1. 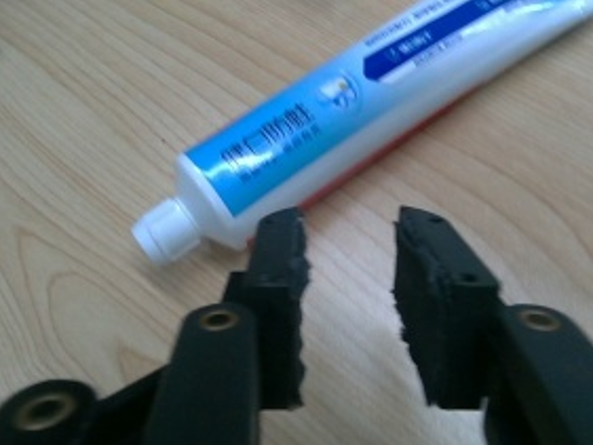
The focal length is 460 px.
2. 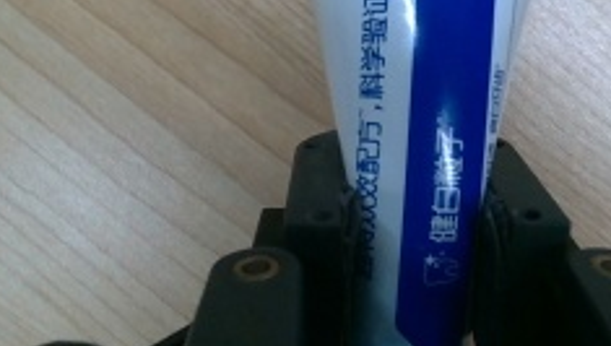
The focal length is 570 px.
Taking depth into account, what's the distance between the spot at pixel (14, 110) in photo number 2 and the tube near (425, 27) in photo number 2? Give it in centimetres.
11.0 cm

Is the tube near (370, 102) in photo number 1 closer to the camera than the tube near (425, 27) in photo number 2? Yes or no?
No

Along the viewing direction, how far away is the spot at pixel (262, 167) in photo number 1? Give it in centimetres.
14.3 cm

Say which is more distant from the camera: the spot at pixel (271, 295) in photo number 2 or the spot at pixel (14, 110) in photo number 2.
The spot at pixel (14, 110) in photo number 2

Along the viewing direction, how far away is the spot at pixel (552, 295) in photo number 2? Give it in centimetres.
7.3 cm

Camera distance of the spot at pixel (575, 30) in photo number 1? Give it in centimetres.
19.0 cm

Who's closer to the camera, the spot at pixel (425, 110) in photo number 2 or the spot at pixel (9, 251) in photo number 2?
The spot at pixel (425, 110) in photo number 2

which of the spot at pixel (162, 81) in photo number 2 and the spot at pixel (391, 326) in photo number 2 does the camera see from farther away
The spot at pixel (162, 81) in photo number 2

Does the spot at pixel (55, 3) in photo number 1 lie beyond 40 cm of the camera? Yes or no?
No

